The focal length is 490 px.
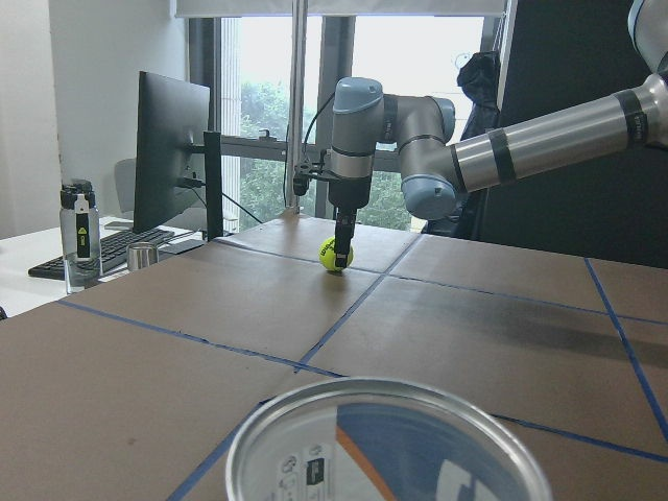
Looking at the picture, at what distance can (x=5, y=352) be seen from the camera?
0.571 meters

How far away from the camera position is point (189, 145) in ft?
3.938

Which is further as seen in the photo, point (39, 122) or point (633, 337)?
point (39, 122)

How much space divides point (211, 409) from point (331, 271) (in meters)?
0.484

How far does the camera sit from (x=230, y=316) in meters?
0.715

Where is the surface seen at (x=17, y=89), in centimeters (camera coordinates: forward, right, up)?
(209.6, -137.7, 71.3)

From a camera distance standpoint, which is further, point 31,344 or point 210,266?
point 210,266

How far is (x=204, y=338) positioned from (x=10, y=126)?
2.082 m

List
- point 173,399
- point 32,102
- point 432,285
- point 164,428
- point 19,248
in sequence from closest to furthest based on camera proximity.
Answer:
point 164,428, point 173,399, point 432,285, point 19,248, point 32,102

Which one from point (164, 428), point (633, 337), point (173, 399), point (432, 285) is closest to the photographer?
point (164, 428)

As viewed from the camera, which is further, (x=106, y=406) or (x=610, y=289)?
(x=610, y=289)

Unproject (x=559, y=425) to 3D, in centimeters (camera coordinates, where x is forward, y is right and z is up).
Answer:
(50.6, 23.5, -18.0)

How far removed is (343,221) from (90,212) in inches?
19.69

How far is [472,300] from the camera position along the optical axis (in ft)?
2.767

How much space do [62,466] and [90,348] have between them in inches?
8.50

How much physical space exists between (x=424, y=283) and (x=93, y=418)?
0.609 m

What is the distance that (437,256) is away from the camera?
1105 millimetres

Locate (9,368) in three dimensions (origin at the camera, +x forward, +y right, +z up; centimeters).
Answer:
(53.7, -36.1, -12.9)

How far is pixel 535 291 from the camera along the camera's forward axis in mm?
908

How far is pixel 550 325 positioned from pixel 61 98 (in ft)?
7.116

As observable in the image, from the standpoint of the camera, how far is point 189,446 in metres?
0.436

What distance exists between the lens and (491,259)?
110.4 centimetres

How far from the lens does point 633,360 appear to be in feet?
2.171
